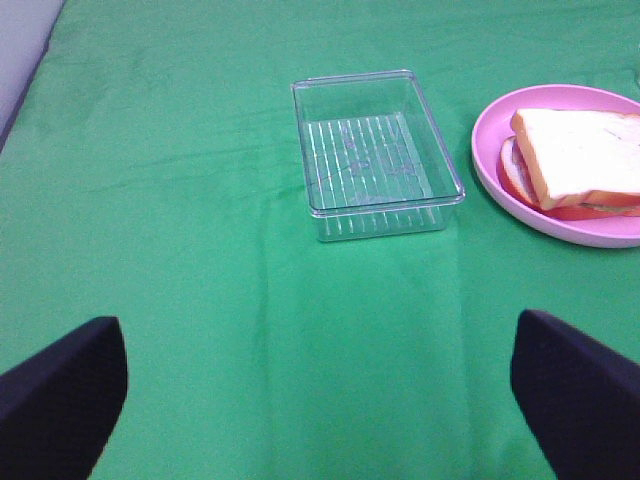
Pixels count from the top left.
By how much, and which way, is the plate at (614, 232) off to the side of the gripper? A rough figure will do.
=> right by 27 cm
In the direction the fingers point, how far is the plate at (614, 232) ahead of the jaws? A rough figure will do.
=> 30 cm
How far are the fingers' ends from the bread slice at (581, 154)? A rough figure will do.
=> 45 cm
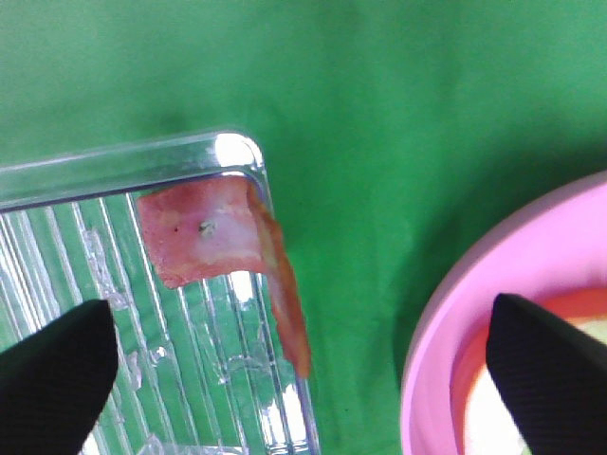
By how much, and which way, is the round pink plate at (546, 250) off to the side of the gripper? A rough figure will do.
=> right by 10 cm
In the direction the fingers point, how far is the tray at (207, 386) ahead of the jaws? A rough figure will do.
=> 7 cm
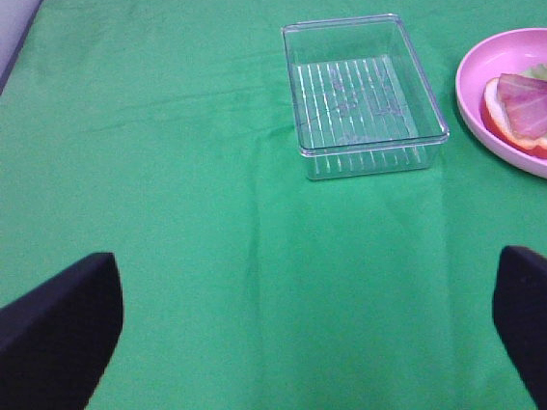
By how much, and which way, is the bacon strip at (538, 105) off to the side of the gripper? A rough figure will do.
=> right by 23 cm
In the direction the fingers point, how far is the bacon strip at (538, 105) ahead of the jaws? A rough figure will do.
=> 34 cm
